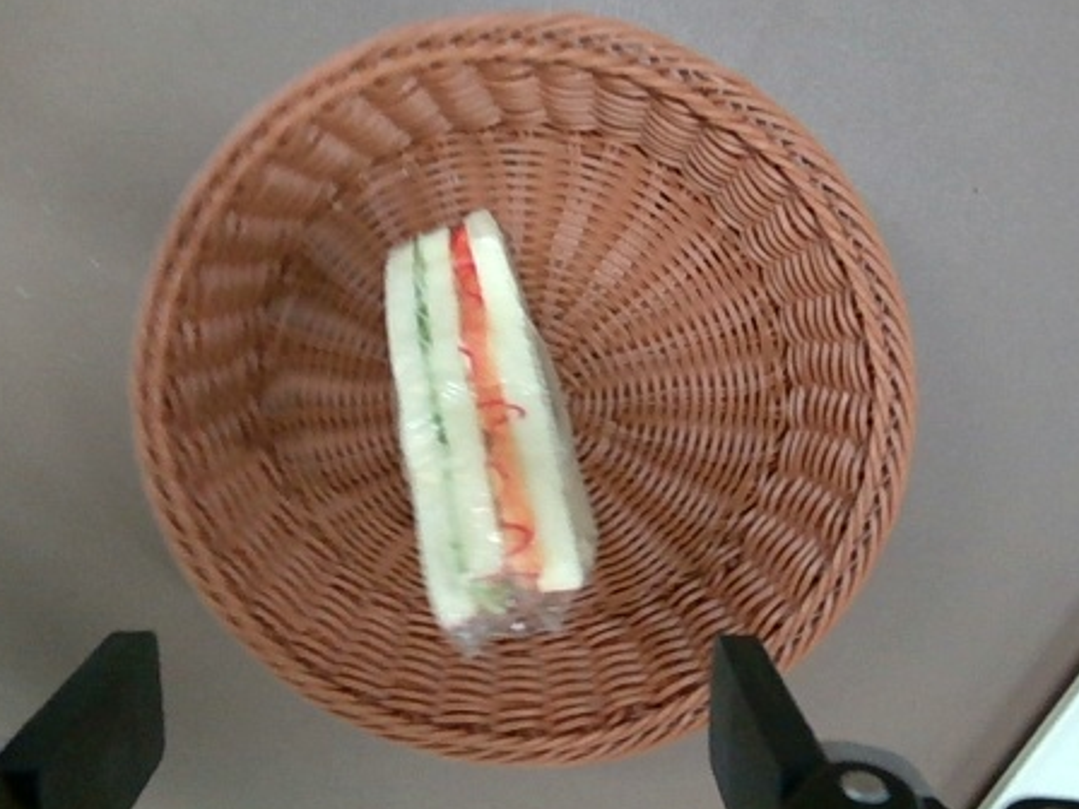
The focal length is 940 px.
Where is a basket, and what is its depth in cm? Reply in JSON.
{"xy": [699, 386], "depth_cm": 38.5}
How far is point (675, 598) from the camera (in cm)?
40.2
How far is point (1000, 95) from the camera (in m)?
0.37
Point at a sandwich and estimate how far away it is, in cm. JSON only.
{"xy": [485, 432], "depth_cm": 30.6}
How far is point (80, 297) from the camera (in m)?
0.41
